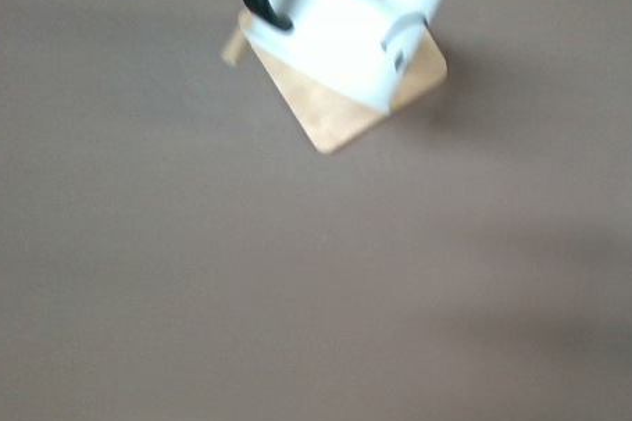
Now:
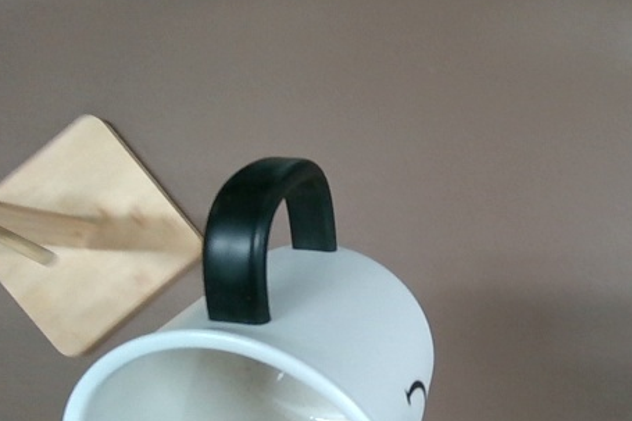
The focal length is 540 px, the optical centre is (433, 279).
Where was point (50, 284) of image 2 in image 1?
[313, 85]
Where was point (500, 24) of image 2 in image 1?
out of view
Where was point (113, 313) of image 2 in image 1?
[363, 119]
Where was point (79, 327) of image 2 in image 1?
[334, 127]
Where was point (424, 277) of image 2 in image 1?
[630, 127]
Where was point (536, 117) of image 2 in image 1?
out of view
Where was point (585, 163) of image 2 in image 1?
out of view
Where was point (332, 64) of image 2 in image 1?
out of view
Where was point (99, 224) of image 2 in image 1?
hidden
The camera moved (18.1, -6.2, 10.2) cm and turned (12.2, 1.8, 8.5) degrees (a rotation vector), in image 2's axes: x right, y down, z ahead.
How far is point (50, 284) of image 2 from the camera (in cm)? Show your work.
In image 1: (313, 85)
Lens distortion: small
With the camera's turn undone = (313, 85) rotated by (-12.2, -1.8, -8.5) degrees = (283, 226)
Parallax in x = 283 - 50 = 233 px
Pixels from centre = 283 - 433 = -150 px
Depth = (focal length * move right - pixels from centre * move ahead) / parallax = (540 * 18.1 - (-150) * 10.2) / 233 = (9774 - (-1530)) / 233 = 11304 / 233 = 48.5 cm
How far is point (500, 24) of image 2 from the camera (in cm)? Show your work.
In image 1: out of view, so can't triangulate
Depth by eye ≈ 49.5 cm
